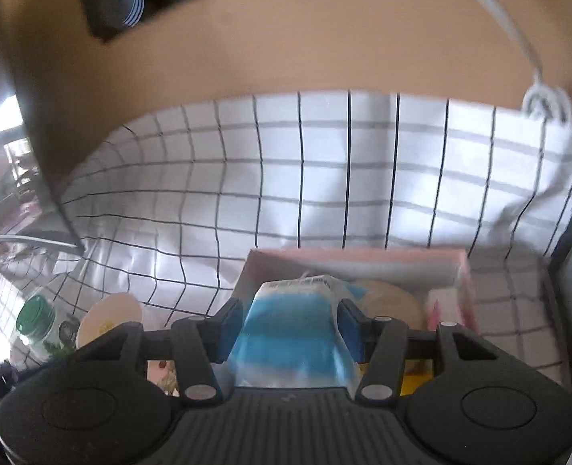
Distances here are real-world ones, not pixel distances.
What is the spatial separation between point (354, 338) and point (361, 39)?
0.23 m

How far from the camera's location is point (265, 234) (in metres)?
0.32

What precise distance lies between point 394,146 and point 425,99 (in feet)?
0.18

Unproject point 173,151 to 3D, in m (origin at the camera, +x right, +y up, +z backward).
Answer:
(-0.140, 0.100, -0.347)

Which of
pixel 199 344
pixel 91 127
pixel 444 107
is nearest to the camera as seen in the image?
pixel 199 344

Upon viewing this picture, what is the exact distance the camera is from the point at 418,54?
0.20 meters

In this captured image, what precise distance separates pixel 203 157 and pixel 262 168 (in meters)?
0.08

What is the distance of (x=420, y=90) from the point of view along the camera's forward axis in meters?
0.22

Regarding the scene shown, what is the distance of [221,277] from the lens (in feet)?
1.12

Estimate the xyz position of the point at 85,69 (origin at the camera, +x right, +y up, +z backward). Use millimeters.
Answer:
(-273, 221, -295)

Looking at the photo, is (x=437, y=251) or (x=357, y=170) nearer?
(x=437, y=251)

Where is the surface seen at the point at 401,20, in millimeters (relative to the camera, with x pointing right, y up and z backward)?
(94, 174, -187)

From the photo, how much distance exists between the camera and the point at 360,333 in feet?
0.32

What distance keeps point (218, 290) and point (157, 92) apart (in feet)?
0.80

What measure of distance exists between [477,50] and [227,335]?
27.3 centimetres

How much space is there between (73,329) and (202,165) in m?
0.26

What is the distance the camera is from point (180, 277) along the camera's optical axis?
0.35 metres

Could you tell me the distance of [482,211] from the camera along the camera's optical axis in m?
0.23

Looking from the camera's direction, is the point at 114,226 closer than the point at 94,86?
No

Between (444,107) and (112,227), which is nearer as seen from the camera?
(444,107)

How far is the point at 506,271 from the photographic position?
0.841 feet

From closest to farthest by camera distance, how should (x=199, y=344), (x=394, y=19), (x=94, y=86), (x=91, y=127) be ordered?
1. (x=199, y=344)
2. (x=394, y=19)
3. (x=94, y=86)
4. (x=91, y=127)

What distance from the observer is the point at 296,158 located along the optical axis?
0.29 meters
